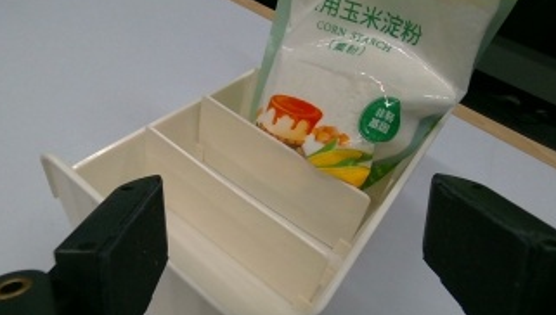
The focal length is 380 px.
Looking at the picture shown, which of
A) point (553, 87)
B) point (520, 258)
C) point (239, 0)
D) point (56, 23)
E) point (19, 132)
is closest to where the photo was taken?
point (520, 258)

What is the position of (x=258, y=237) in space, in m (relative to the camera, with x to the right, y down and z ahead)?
(-0.010, 0.043, 0.201)

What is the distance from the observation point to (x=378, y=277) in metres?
0.249

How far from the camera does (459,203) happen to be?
86mm

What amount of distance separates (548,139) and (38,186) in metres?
2.136

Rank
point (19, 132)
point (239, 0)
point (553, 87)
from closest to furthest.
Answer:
point (19, 132) → point (239, 0) → point (553, 87)

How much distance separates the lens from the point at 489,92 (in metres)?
2.002

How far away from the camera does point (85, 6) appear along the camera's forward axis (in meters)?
0.428

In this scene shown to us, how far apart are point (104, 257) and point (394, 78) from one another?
0.176m

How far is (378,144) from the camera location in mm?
202

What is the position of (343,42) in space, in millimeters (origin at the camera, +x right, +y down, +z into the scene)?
(38, -67, 223)

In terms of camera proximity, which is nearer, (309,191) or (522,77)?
(309,191)

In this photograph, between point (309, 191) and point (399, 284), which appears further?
point (399, 284)

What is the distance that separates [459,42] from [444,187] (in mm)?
127

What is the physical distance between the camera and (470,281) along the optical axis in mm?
83

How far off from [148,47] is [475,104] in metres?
1.885

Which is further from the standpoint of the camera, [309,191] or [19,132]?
[19,132]

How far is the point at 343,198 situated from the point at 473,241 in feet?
0.431

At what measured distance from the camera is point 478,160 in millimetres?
371

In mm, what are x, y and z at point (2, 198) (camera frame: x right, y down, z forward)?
(-174, 26, 228)

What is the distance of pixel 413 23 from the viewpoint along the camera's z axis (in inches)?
7.92

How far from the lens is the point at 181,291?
12.9 cm

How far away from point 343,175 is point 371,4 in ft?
0.311
